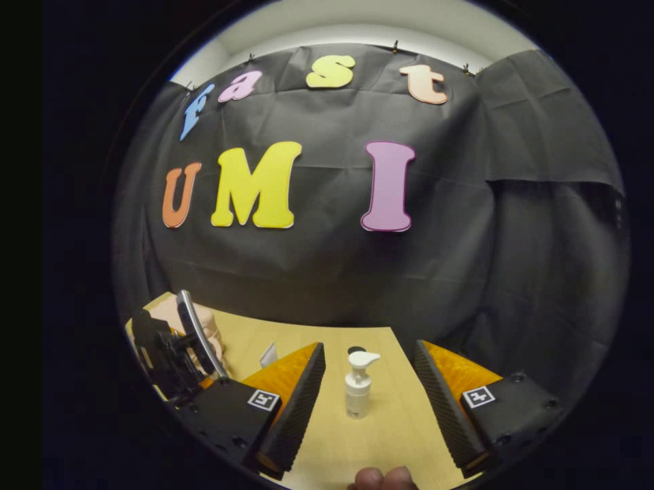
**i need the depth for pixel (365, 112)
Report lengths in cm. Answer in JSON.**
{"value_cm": 68.2}

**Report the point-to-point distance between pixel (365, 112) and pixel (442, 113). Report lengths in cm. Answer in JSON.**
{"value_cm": 30.6}

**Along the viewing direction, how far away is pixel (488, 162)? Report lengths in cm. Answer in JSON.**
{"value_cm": 70.1}

